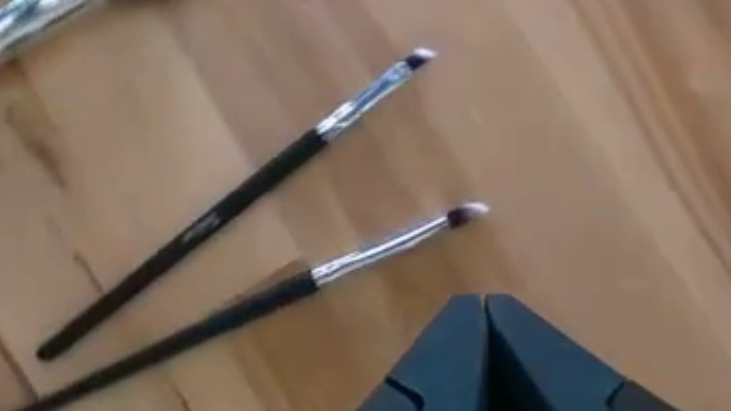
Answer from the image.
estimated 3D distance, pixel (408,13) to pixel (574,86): 5.2 centimeters
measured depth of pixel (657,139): 18.9 centimeters
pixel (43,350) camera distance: 20.8 centimeters
